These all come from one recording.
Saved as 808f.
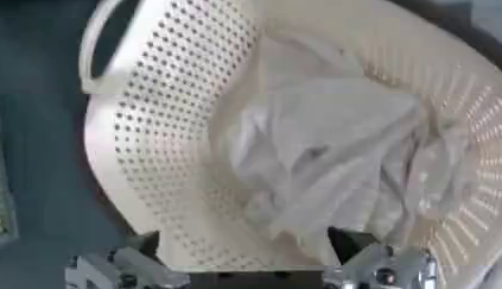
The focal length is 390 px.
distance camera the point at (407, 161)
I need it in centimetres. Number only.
41

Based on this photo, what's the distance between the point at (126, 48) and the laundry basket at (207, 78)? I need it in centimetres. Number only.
12

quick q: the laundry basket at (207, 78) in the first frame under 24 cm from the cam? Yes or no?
no

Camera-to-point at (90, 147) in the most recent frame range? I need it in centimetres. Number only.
39

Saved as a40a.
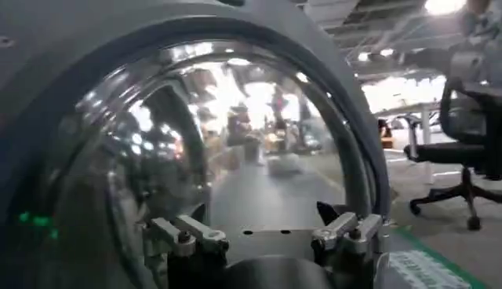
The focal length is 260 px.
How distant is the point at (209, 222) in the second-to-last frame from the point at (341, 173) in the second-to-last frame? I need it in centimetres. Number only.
16

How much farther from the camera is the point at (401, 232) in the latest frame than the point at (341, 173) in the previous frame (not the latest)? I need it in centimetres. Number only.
115

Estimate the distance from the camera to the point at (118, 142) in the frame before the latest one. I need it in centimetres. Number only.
42

